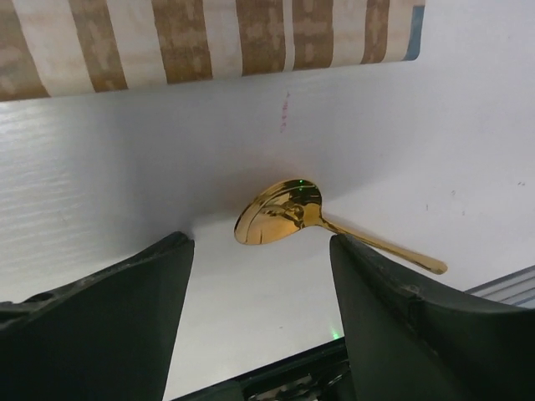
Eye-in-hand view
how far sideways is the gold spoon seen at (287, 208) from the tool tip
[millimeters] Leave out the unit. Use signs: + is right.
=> 13
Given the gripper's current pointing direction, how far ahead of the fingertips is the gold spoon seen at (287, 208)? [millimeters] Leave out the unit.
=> 15
